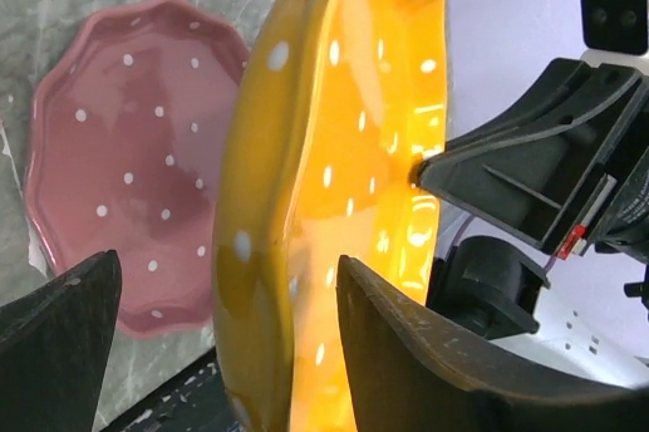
1. my fingertips and the pink plate seen at x=134, y=98: how far apart in m?
0.184 metres
2. The orange plate seen at x=342, y=104: left or right of the hand?
right
